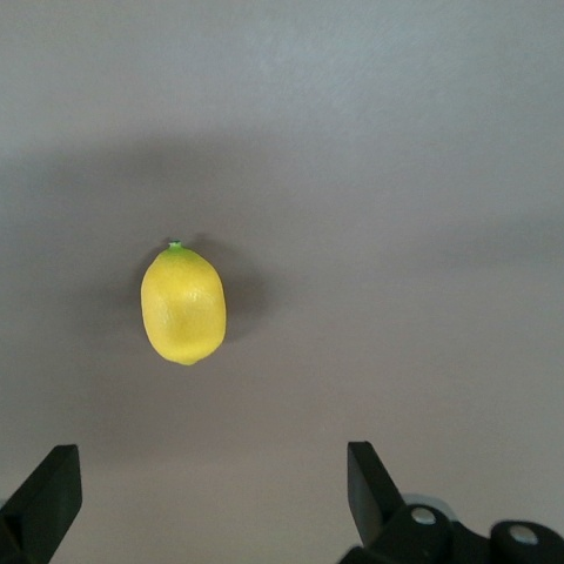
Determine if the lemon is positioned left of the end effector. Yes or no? Yes
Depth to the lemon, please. The camera is 12.4 in from the lemon.
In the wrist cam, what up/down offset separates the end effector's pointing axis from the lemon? About 1.1 in up.
